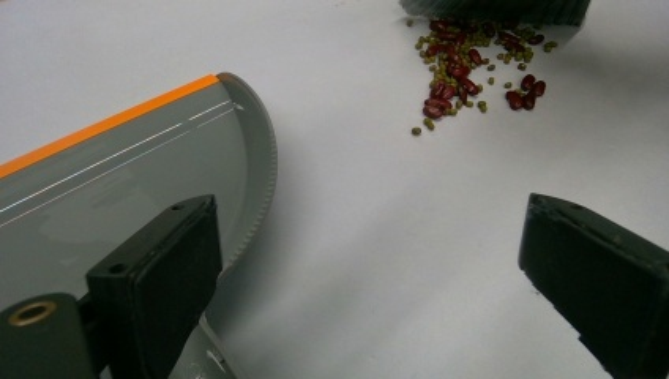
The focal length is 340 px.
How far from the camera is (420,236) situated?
0.173 metres

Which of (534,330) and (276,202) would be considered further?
(276,202)

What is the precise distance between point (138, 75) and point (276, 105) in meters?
0.104

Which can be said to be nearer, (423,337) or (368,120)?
(423,337)

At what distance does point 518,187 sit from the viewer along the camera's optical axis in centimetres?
18.8

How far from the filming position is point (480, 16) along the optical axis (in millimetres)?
267

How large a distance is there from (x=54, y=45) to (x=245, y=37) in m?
0.142

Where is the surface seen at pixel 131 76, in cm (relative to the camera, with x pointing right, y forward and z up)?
(-14.1, 23.6, 7.8)

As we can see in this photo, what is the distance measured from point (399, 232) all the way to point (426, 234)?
0.044ft

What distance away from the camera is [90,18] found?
0.273 metres

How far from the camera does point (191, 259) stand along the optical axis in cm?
7.8

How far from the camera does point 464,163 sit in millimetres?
197

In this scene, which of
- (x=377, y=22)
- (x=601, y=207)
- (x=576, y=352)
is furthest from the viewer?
(x=377, y=22)

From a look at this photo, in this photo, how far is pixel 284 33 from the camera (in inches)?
10.35

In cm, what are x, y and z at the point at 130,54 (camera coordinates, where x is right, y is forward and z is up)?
(-15.0, 24.9, 9.9)

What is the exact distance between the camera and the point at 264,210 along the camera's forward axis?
150 mm

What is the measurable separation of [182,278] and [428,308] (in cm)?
11.5

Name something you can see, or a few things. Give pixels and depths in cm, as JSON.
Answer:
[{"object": "dustpan", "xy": [134, 190], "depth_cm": 18.5}, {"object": "beans", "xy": [466, 71], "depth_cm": 23.5}]
